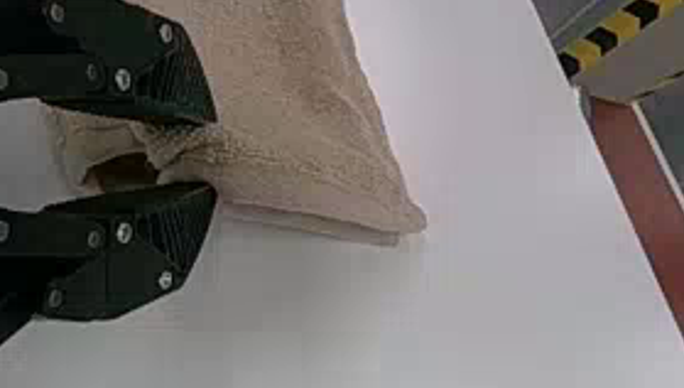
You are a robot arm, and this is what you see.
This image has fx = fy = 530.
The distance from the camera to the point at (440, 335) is 30.0 cm.
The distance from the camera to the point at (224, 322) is 24.1 cm.
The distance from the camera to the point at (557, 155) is 44.9 cm.
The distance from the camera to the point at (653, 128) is 285.8 cm.
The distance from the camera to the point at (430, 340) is 29.5 cm.
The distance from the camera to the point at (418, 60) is 40.2 cm.
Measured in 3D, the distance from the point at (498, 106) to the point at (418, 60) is 8.6 cm.
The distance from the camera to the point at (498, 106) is 43.4 cm.
